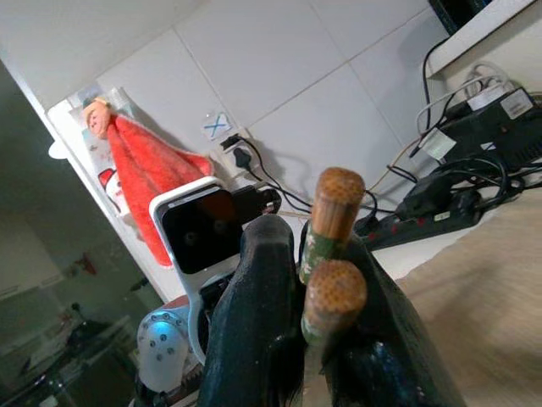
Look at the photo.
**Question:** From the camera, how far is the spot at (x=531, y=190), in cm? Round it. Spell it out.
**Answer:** forty-four centimetres

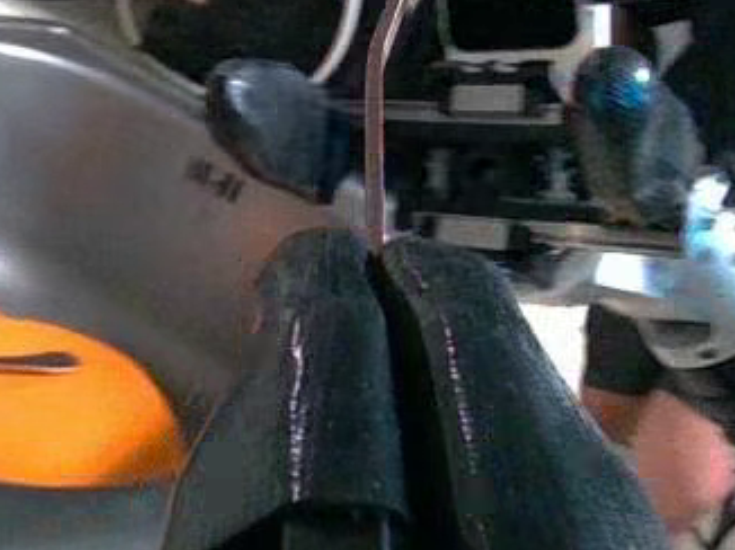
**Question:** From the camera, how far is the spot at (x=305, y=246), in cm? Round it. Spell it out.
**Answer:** ten centimetres

